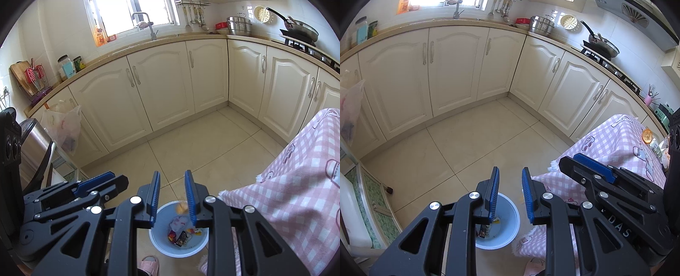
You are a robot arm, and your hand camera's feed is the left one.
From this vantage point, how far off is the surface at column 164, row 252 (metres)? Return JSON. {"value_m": 0.355}
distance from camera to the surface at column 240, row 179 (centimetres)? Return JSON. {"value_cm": 75.1}
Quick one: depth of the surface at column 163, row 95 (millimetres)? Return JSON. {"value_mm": 936}
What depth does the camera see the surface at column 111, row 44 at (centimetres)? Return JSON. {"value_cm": 92.4}
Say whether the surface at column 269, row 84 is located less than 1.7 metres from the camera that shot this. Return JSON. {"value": true}
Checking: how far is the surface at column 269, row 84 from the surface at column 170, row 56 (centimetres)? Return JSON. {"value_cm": 74.8}
